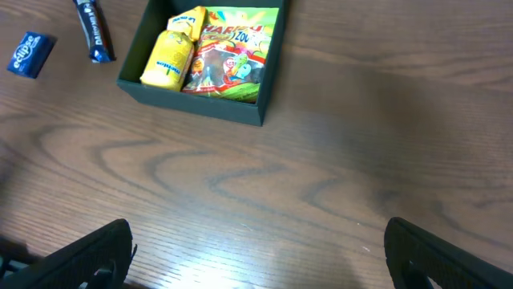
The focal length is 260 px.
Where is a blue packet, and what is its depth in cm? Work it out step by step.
Location: (33, 50)
Edges: (19, 75), (41, 34)
Apparent span = sqrt((41 - 19)**2 + (75 - 34)**2) = 47 px
Physical span ~ 8.0 cm
Depth = focal length * physical span / apparent span = 260 * 8.0 / 47 = 44.3 cm
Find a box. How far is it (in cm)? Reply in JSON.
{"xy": [232, 111], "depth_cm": 35.4}
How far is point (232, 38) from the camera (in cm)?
40.1
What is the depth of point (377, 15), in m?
0.430
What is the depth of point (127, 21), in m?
0.465
